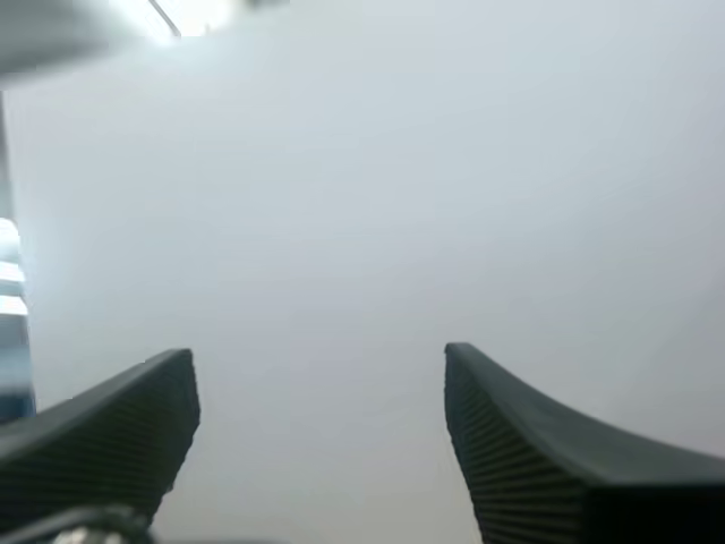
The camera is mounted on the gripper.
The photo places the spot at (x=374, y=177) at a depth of 20.2 inches.
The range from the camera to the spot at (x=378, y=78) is 20.7 inches.
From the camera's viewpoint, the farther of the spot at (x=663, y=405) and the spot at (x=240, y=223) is the spot at (x=240, y=223).
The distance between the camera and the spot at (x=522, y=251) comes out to 18.8 inches.
